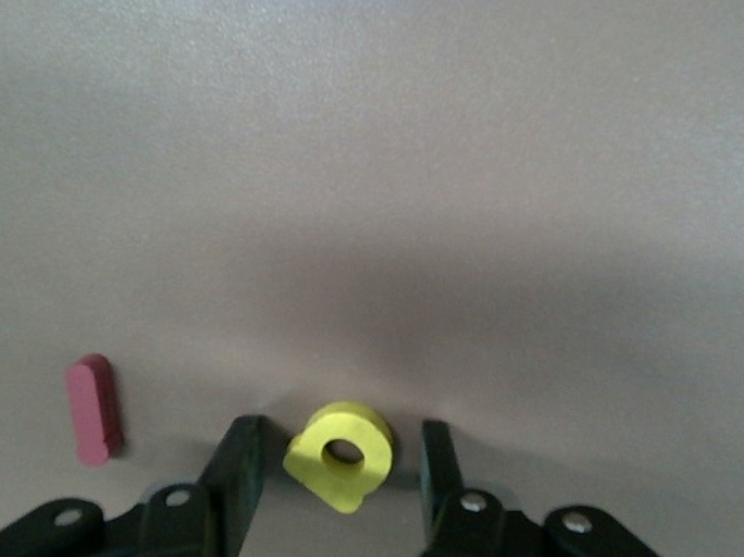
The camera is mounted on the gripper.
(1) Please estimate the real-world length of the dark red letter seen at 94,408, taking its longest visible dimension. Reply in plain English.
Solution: Roughly 2.9 cm at its longest.
